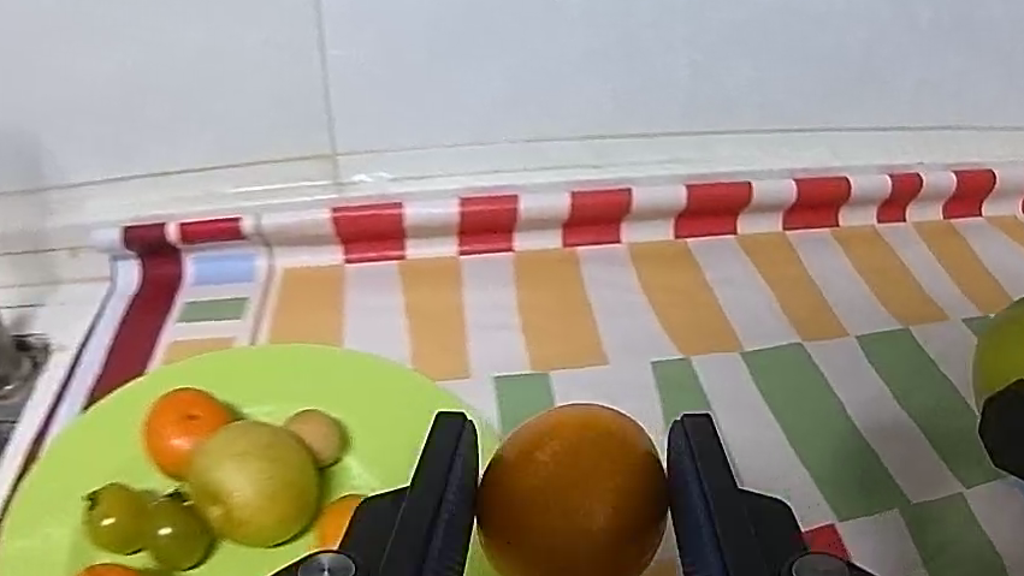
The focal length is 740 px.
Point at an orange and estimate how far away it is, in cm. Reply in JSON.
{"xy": [569, 506], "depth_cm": 10.6}
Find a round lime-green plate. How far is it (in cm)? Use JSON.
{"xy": [383, 403], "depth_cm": 31.8}
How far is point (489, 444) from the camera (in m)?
0.30
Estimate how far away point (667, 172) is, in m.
0.45
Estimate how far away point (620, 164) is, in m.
0.46
